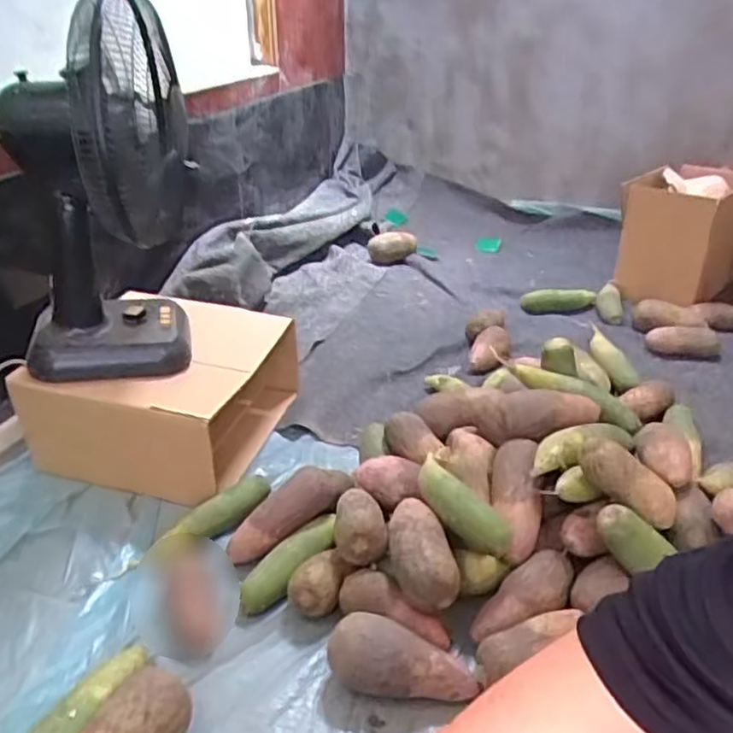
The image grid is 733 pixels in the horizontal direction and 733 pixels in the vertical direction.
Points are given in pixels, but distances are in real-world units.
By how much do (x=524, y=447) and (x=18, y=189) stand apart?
2.918 feet

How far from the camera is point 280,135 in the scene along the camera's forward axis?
6.877ft

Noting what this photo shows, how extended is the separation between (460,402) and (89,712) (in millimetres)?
706

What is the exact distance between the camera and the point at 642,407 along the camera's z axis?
1.236 m

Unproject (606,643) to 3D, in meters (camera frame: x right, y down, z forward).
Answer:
(0.111, 0.128, 0.309)

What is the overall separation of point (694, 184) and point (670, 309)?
0.451 meters

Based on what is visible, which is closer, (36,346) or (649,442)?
(649,442)

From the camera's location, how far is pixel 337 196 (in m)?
2.305

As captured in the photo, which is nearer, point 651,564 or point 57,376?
point 651,564

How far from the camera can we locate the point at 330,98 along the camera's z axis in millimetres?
2385

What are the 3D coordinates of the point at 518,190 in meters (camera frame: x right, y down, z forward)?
(0.547, -0.629, 2.408)

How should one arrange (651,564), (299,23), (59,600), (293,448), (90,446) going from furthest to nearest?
(299,23) → (293,448) → (90,446) → (59,600) → (651,564)

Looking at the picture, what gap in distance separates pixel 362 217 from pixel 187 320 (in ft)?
3.786

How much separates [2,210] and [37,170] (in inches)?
6.15

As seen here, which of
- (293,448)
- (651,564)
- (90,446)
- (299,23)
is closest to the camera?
(651,564)

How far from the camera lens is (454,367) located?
1.449 meters

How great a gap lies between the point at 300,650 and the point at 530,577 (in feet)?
0.984

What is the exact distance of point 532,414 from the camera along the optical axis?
0.978 metres

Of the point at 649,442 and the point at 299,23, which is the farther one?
the point at 299,23

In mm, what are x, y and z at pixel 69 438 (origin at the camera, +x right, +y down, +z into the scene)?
(-458, 111, 1037)

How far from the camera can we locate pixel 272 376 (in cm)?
133.1

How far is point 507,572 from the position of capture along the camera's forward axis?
2.886 feet

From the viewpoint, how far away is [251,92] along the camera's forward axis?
70.95 inches
